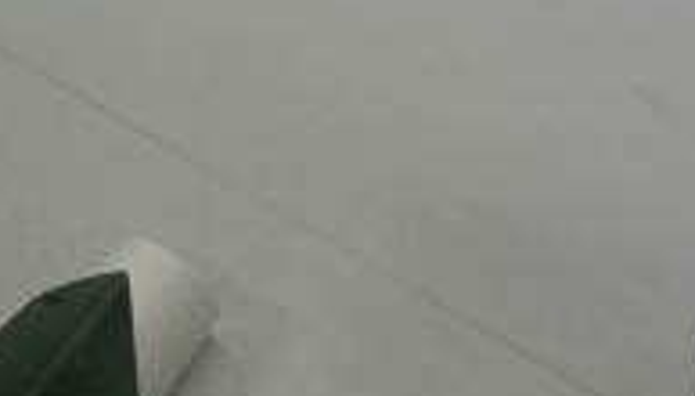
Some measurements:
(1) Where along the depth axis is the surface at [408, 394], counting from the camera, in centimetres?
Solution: 15.2 centimetres, roughly.
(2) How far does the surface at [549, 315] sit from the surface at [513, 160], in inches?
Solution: I'd say 1.8 inches.
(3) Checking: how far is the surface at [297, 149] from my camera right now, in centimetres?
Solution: Around 20.3 centimetres.
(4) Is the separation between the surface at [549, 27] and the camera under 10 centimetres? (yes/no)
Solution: No
